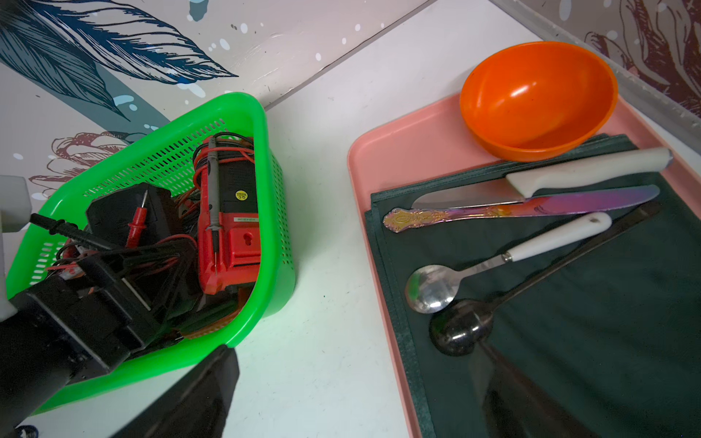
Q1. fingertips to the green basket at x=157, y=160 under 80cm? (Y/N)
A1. Y

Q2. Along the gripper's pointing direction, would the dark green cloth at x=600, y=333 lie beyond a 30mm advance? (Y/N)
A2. Y

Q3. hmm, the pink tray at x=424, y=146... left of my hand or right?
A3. right

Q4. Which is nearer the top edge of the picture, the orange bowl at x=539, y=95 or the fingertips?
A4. the orange bowl at x=539, y=95

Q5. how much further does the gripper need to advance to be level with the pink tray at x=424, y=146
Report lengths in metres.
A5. 0.234m

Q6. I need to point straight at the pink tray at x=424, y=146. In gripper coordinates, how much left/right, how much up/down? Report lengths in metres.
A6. 0.084m right; 0.027m up

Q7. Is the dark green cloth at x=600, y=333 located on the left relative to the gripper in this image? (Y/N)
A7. N

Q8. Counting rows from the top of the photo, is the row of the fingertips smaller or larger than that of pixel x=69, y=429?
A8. smaller

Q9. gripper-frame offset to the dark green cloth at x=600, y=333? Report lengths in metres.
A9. 0.181m right; 0.064m down; 0.064m forward

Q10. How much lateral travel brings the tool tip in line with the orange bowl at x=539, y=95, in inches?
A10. 6.9in right

